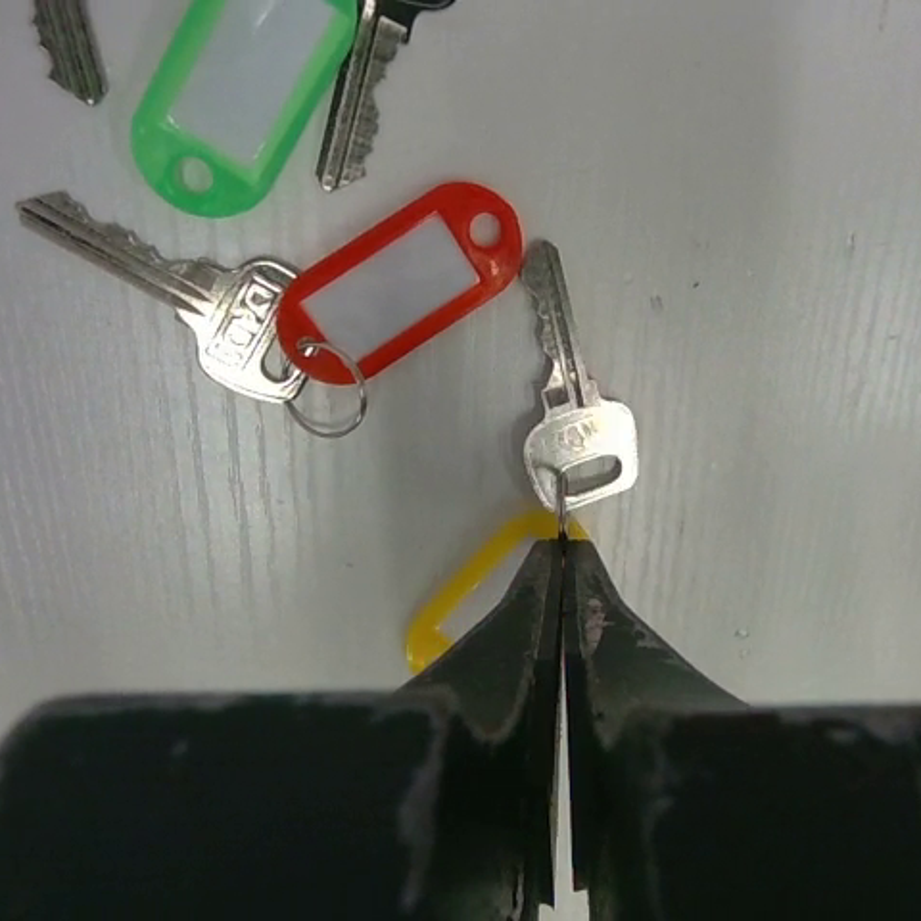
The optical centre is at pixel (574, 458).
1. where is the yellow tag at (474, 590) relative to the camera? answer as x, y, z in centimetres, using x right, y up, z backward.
-2.1, -2.7, -15.7
